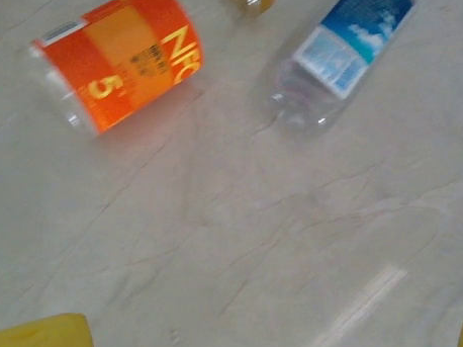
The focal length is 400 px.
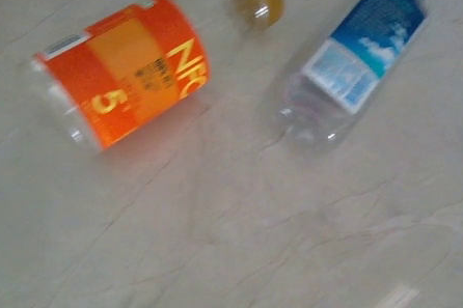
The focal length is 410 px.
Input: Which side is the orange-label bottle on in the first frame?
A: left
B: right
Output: A: left
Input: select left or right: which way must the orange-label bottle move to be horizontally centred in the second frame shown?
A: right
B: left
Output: A: right
